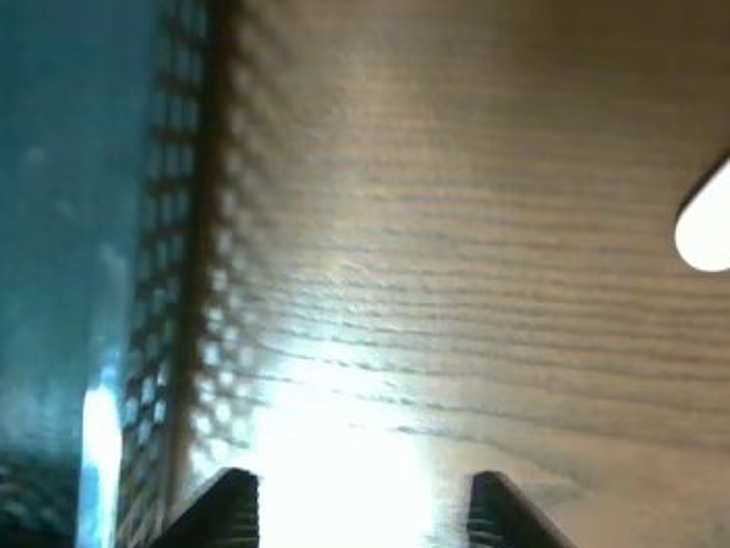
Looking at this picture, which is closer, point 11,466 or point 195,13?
point 195,13

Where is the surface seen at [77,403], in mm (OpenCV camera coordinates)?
(-93, 42, 216)

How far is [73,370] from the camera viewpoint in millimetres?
213

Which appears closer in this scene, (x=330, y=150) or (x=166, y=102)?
(x=166, y=102)

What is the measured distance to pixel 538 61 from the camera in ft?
0.648

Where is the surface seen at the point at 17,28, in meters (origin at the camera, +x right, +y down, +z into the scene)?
(-0.103, -0.073, 0.197)

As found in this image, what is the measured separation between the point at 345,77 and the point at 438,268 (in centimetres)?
6.4

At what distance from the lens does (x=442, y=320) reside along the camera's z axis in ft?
0.696

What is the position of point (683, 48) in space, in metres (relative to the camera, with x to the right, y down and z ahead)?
(0.092, -0.065, 0.195)

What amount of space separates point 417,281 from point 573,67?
0.078 m

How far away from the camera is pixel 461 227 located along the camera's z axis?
8.15 inches

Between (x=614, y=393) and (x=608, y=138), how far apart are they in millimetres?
79

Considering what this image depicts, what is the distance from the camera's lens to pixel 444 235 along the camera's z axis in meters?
0.208

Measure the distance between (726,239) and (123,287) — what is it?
0.563ft

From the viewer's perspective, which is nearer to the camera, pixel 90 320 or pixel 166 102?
pixel 166 102

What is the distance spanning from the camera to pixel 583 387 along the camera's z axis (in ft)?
0.699

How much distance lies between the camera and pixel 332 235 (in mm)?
210

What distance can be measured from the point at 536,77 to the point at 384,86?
4.5 cm

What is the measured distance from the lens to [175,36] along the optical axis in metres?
0.179

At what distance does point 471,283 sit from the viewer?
8.26 inches

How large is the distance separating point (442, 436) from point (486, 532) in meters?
0.138
